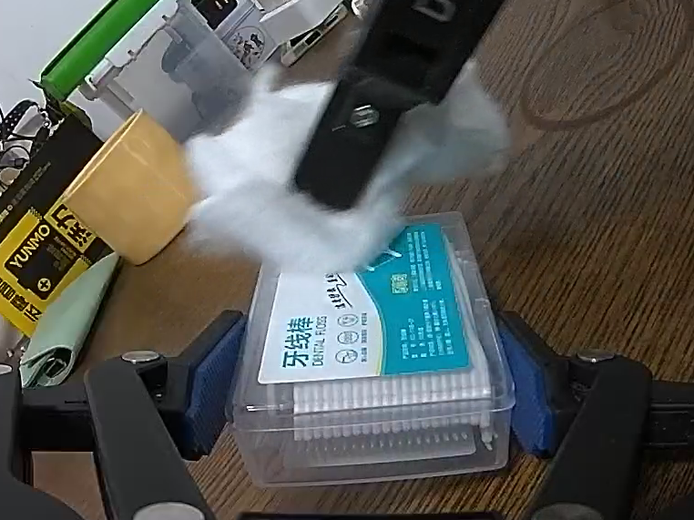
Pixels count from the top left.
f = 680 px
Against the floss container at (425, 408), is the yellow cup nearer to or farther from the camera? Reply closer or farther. Farther.
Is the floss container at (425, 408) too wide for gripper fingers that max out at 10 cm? No.
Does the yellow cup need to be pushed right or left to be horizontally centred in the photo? Right.
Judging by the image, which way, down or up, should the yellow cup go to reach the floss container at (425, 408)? Down.
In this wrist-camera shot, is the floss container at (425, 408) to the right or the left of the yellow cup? Right.
